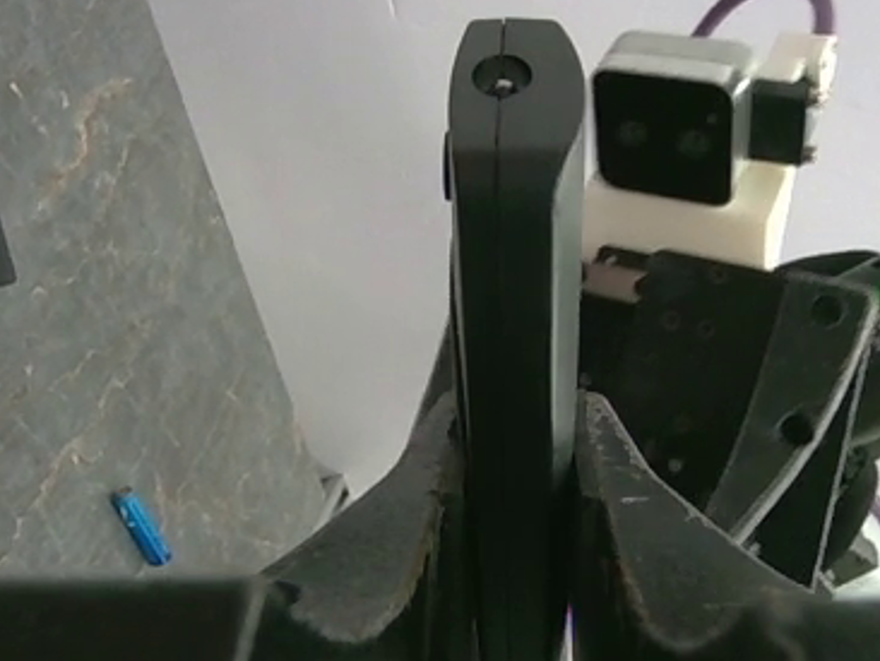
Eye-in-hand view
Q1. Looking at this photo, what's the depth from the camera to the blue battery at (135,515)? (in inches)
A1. 17.5 inches

